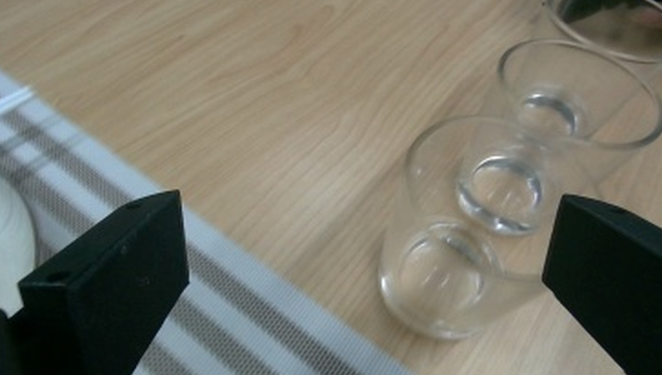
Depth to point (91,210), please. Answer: 22.2 cm.
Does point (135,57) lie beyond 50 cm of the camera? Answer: No.
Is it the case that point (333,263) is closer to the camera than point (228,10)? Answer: Yes.
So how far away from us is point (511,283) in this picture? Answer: 13.2 cm.
